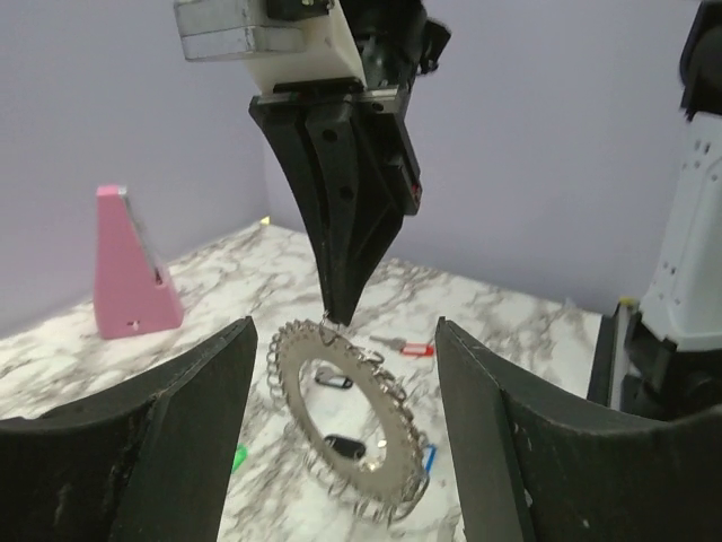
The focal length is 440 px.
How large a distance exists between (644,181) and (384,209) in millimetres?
561

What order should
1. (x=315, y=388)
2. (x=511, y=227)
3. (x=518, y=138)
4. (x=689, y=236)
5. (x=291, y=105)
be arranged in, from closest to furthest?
1. (x=291, y=105)
2. (x=689, y=236)
3. (x=315, y=388)
4. (x=518, y=138)
5. (x=511, y=227)

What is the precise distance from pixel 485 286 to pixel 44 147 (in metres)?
0.694

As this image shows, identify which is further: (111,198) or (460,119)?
(460,119)

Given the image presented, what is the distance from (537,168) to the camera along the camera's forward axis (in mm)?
708

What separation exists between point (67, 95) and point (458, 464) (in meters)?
0.706

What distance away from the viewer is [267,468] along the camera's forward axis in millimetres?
435

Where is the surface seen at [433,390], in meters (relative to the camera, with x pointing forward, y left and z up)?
(0.539, -0.085, -0.139)

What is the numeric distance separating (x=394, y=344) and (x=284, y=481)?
247mm

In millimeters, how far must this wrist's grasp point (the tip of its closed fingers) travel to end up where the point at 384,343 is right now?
474

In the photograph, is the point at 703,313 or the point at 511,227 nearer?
the point at 703,313

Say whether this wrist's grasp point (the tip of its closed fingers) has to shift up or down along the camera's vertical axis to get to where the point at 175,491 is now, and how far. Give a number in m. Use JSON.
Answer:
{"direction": "down", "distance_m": 0.024}

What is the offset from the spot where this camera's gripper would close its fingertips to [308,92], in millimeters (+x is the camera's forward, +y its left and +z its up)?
(71, 21, 111)

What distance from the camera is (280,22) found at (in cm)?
17.4

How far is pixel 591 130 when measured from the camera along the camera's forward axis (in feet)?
2.134

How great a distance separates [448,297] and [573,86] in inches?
14.38

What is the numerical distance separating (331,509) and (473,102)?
62.2 cm

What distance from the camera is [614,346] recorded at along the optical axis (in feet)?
2.072

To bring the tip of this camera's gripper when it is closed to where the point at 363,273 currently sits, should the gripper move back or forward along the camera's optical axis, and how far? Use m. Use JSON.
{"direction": "forward", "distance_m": 0.124}

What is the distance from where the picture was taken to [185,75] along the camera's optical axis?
74.2 cm

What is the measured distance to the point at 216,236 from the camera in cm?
91.3

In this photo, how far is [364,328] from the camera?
64.8 cm

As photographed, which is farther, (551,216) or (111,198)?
(551,216)

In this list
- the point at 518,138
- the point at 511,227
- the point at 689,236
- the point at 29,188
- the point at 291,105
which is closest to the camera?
the point at 291,105

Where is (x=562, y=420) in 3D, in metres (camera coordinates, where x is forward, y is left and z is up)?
(0.069, -0.031, -0.023)

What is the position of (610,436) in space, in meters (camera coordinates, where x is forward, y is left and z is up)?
(0.046, -0.026, -0.017)

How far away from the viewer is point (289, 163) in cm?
23.1
